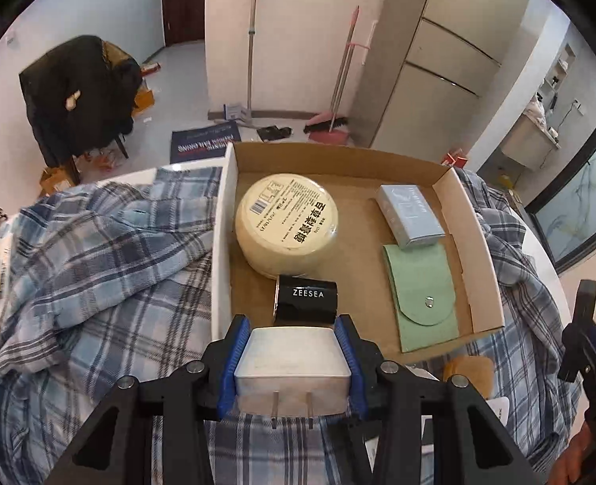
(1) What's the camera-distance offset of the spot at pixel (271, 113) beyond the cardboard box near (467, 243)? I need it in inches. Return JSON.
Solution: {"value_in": 49.2}
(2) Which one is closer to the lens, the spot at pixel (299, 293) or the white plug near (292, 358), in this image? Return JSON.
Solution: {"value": "white plug near (292, 358)"}
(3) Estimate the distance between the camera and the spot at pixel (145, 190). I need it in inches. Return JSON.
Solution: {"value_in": 8.0}
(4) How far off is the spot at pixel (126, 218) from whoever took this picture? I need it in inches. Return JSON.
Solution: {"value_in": 6.9}
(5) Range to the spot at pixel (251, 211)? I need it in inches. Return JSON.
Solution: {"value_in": 6.1}
